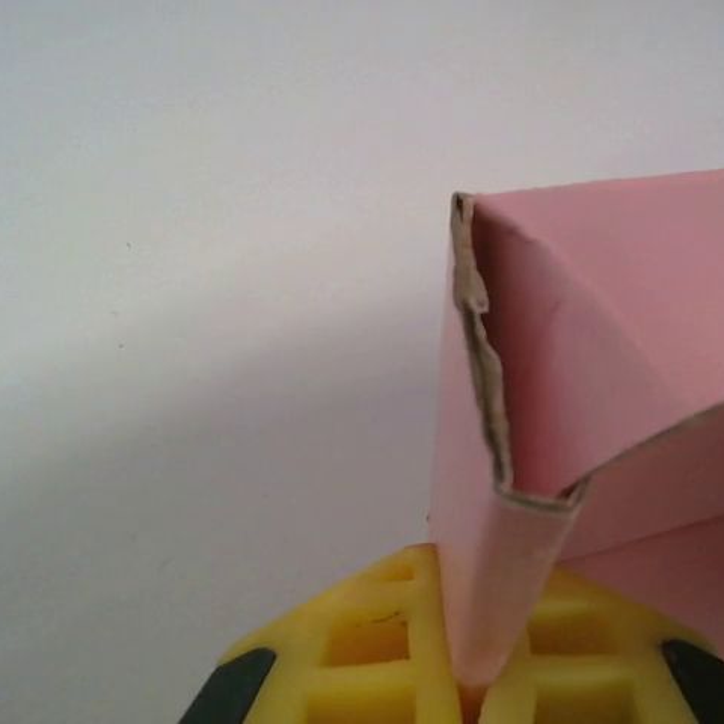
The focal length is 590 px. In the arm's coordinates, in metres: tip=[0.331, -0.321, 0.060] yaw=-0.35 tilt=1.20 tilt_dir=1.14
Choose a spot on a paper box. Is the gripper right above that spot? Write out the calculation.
Paper box: pixel (631, 312)
Where the gripper would land: (421, 664)
Offset right in the picture ≈ 0.010 m
Offset up in the picture ≈ 0.011 m
Picture right, in the arm's axes = (cos(yaw), sin(yaw)) = (cos(-0.35), sin(-0.35)) = (0.939, -0.343)
Picture up, in the arm's axes = (-sin(yaw), cos(yaw)) = (0.343, 0.939)
Move = offset right × picture right + offset up × picture up = 0.010 × (0.939, -0.343) + 0.011 × (0.343, 0.939) = (0.013, 0.007) m
New position = tip + move = (0.331, -0.321) + (0.013, 0.007) = (0.344, -0.314) m
Distance to move = √(0.013² + 0.007²) = 0.015 m
Lined up (within 0.02 m)? 0.015 < 0.02, so yes
